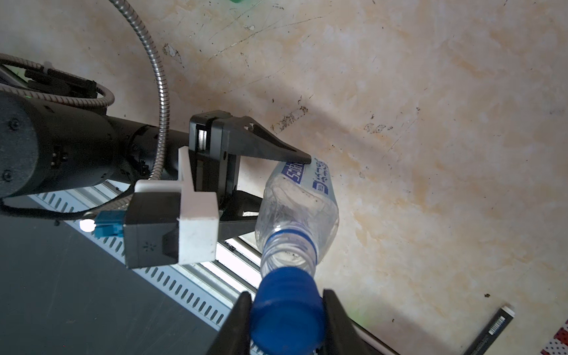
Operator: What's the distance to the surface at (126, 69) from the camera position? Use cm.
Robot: 32.8
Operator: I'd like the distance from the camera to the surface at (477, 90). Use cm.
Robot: 31.0
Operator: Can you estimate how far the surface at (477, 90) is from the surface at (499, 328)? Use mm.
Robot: 327
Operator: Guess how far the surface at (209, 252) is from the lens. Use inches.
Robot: 5.0
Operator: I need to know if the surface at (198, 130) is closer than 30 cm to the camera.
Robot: yes
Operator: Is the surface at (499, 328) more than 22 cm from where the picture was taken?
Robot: yes
